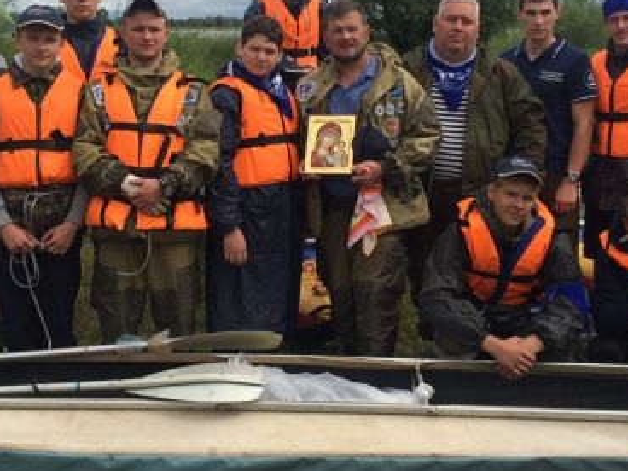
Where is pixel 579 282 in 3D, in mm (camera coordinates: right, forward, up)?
(1196, 3856, -206)

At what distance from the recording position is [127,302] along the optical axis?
4021 millimetres

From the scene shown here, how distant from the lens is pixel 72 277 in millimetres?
4115

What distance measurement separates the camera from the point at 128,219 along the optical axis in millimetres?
3824

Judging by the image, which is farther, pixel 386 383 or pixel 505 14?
pixel 505 14

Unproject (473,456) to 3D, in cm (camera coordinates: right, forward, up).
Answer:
(59, 323, -82)

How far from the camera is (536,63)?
4.42 meters

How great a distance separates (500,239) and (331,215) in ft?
2.66

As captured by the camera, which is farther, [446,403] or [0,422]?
[446,403]

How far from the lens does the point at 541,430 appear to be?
3344 mm

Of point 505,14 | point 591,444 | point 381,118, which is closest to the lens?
point 591,444

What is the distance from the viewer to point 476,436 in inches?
130

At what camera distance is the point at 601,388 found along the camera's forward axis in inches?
157

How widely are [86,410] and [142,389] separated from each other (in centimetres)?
24

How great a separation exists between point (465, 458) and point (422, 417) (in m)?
0.24

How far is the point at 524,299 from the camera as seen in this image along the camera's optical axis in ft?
13.1

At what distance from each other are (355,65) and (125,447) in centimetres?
199

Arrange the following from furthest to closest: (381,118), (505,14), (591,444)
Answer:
(505,14), (381,118), (591,444)

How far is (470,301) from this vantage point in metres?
4.02

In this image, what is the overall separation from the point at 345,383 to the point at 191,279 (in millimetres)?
894

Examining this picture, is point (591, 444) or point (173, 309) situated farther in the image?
point (173, 309)

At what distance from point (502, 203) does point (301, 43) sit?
2.52m

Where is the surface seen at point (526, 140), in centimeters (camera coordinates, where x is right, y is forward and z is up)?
(107, 423, 48)
